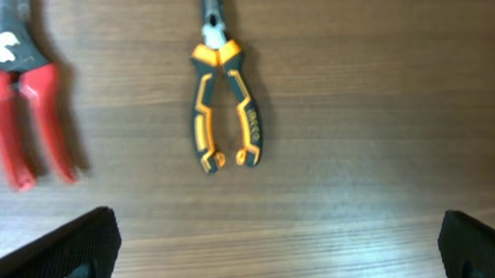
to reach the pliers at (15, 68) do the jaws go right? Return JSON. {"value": false}
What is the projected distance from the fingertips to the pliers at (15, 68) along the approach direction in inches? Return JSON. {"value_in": 6.3}
